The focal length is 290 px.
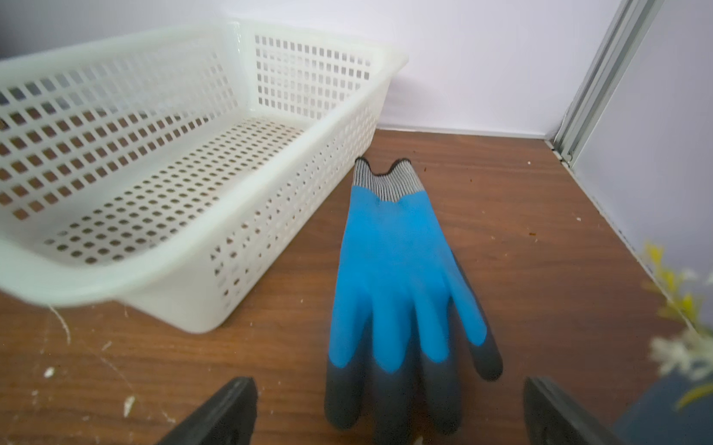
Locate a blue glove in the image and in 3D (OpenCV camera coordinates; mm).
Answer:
(394, 260), at (29, 27, 214)

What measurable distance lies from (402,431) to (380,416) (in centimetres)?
1.4

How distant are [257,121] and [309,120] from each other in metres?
0.077

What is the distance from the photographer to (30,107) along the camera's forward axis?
0.786 feet

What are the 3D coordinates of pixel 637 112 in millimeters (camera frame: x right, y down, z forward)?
(340, -124, 336)

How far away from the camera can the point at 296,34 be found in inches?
14.81

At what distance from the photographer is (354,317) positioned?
0.178 meters

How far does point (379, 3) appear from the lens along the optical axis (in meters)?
0.360

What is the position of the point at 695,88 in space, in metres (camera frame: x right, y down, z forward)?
(0.342, -0.126, 0.277)

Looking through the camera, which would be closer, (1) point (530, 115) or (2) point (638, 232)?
(2) point (638, 232)

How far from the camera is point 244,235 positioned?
0.182 m

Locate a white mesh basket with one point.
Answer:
(309, 81)

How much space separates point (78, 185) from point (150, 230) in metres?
0.081

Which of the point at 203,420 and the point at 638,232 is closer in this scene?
the point at 203,420

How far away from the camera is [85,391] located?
0.176 meters

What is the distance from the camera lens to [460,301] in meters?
0.185

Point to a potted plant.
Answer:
(711, 362)

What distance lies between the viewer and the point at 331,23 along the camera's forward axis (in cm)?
37.6

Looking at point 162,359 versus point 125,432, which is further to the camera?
point 162,359

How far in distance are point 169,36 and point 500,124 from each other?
0.445m
